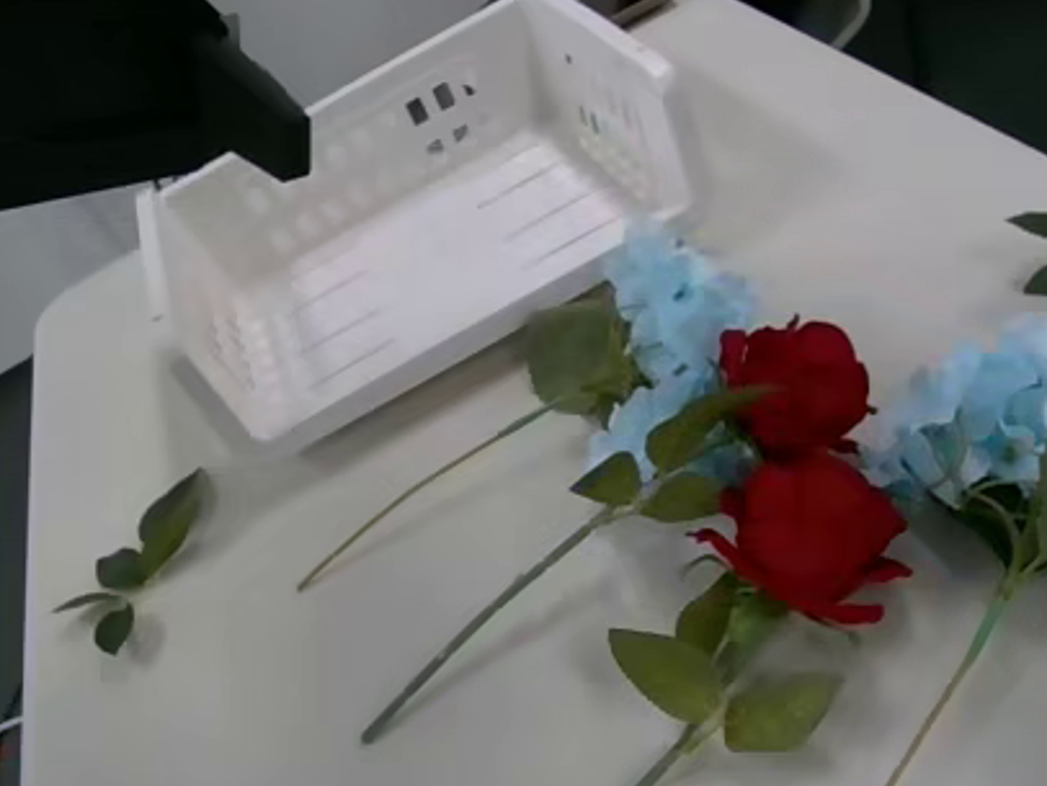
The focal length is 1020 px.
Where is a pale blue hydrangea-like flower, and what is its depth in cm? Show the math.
Position in the image: (963, 421)
Endpoints: (932, 369), (1040, 453)
Apparent size = √((1040 - 932)² + (453 - 369)²) = 137 px
Physical size ≈ 5.9 cm
Depth = focal length × physical size / apparent size = 1020 × 5.9 / 137 = 43.9 cm
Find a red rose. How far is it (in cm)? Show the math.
Position in the image: (808, 534)
Endpoints: (746, 485), (877, 581)
Apparent size = √((877 - 746)² + (581 - 485)²) = 162 px
Physical size ≈ 6.9 cm
Depth = focal length × physical size / apparent size = 1020 × 6.9 / 162 = 43.4 cm
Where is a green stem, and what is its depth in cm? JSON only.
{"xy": [573, 542], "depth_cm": 55.5}
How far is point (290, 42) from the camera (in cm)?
231.8
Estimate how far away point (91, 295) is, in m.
1.002
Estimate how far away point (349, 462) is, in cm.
67.6
